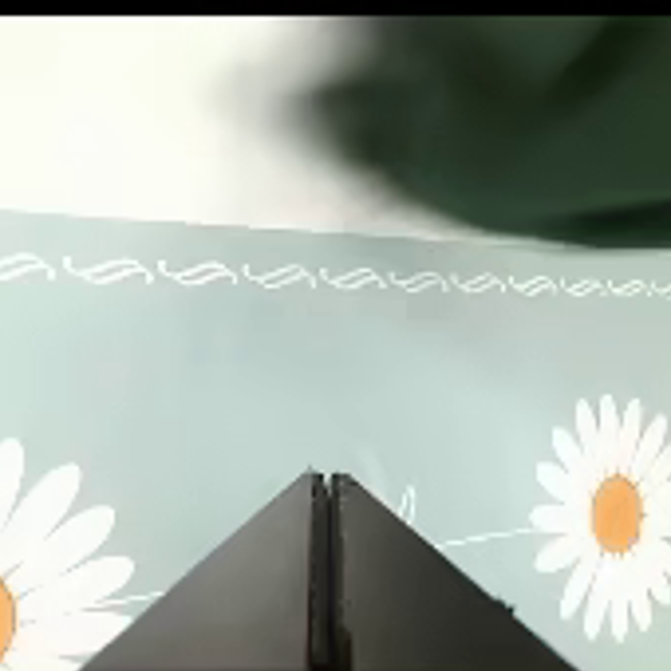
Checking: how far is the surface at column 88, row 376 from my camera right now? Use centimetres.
31.9
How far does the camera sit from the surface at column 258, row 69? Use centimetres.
36.8
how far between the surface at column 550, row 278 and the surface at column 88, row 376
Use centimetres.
23.0
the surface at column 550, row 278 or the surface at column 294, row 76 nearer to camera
surface at column 294, row 76
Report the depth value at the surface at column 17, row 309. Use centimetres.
30.8
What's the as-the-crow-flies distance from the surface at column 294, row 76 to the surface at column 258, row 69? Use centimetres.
1.6
